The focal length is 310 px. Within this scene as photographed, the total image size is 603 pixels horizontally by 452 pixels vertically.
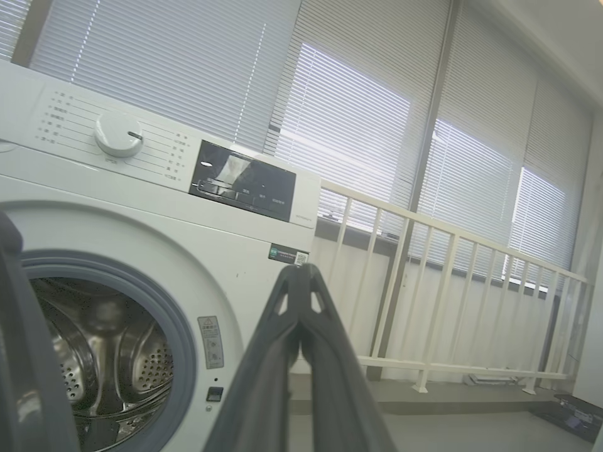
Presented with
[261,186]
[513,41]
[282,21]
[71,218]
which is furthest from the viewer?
[513,41]

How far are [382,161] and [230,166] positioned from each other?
1.16 m

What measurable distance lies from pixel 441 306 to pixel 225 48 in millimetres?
1506

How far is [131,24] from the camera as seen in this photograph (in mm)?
1116

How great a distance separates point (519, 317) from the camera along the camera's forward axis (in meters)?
1.69

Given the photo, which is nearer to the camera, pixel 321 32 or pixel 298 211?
pixel 298 211

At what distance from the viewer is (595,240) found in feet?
6.03

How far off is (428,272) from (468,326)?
0.39 m

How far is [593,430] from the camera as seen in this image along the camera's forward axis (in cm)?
146.7

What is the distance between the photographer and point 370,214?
1.35 metres

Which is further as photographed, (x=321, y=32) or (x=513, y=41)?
(x=513, y=41)

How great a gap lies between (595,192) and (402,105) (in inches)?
59.02

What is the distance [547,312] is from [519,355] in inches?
12.09

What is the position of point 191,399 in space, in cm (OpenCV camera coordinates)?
(-15.2, 24.2, 43.4)

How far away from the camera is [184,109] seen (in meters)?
1.19

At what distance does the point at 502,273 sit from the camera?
1625mm

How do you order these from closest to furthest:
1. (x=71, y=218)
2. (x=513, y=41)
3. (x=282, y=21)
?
(x=71, y=218), (x=282, y=21), (x=513, y=41)

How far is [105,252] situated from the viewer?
362 millimetres

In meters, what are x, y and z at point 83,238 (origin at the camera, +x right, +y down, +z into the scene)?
(-0.251, 0.014, 0.357)

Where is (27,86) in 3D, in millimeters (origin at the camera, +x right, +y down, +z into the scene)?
(-324, -165, 352)

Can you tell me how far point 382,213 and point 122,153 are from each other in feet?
3.75

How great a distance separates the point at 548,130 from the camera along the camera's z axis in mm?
1848
